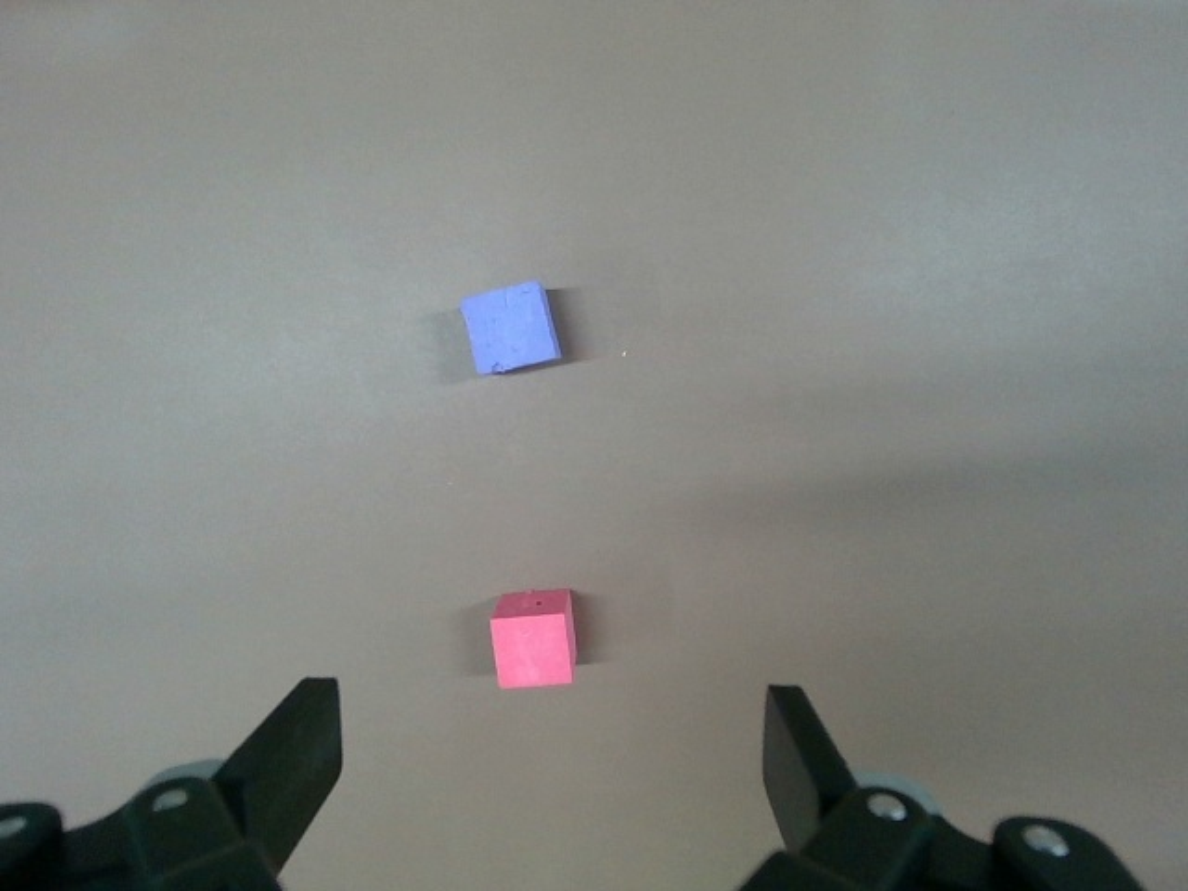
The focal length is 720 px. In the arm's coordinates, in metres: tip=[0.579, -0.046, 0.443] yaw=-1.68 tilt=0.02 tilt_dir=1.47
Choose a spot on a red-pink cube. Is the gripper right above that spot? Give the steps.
Red-pink cube: at (533, 643)
Going straight down, the gripper lands at: (600, 480)
Offset right in the image ≈ -0.056 m
Offset up in the image ≈ -0.124 m
Image right, in the arm's axes = (cos(yaw), sin(yaw)) = (cos(-1.68), sin(-1.68)) = (-0.109, -0.994)
Image up, in the arm's axes = (-sin(yaw), cos(yaw)) = (0.994, -0.109)
Move = offset right * image right + offset up * image up = -0.056 * (-0.109, -0.994) + (-0.124) * (0.994, -0.109) = (-0.117, 0.069) m
Goal = tip + move = (0.579, -0.046) + (-0.117, 0.069) = (0.462, 0.023) m
Distance to move = sqrt((-0.117)^2 + 0.069^2) = 0.136 m
Lined up (within 0.02 m)? 0.136 >= 0.02, so no
